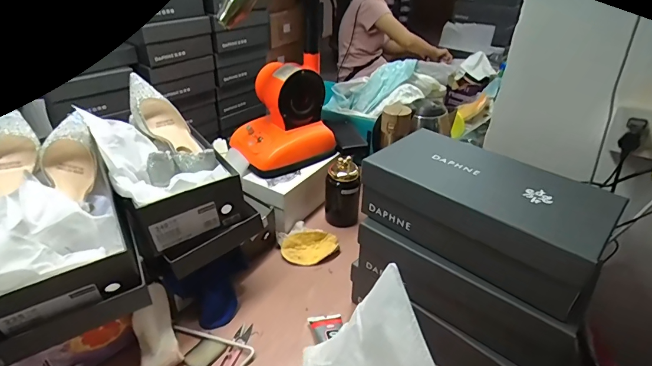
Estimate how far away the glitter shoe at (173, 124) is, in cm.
69.7
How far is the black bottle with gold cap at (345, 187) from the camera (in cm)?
85.6
